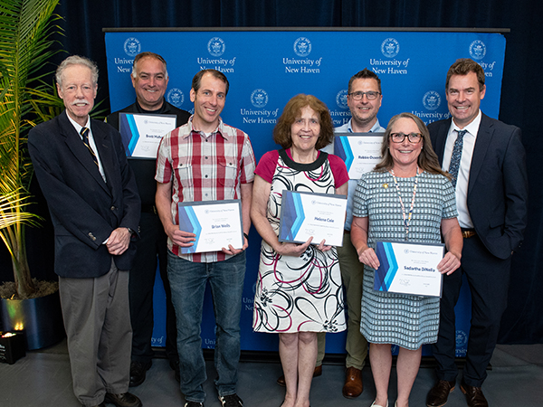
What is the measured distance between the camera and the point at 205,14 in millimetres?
3079

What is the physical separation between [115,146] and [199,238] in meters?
0.70

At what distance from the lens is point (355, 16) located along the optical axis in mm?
2961

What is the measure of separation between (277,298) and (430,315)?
0.79 m

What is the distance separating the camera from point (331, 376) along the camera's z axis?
2.73 meters

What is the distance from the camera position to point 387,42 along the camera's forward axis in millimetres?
2706

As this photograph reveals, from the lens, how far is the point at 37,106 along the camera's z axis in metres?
2.88

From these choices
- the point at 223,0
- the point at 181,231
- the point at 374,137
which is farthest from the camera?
the point at 223,0

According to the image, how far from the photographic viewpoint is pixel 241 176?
7.20 ft

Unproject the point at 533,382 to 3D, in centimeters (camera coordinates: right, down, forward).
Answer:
(175, 120, 265)

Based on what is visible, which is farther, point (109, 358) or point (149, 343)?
point (149, 343)

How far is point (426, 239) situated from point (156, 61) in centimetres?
187

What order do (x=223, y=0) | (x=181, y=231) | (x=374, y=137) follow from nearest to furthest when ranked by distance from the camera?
(x=181, y=231) → (x=374, y=137) → (x=223, y=0)

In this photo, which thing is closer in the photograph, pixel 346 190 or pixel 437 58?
pixel 346 190

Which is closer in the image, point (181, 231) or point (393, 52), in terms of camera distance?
point (181, 231)

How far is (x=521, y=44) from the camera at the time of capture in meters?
2.92

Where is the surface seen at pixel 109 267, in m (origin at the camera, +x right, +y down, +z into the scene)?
(-0.83, 0.33, 2.08)

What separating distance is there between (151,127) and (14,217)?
1200 millimetres

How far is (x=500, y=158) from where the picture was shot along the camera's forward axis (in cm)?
222

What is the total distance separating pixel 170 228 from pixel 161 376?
1.23 metres

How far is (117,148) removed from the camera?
2.18 meters

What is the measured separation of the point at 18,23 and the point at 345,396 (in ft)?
10.2

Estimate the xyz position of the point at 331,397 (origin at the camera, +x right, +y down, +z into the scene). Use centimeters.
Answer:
(38, 121, 248)
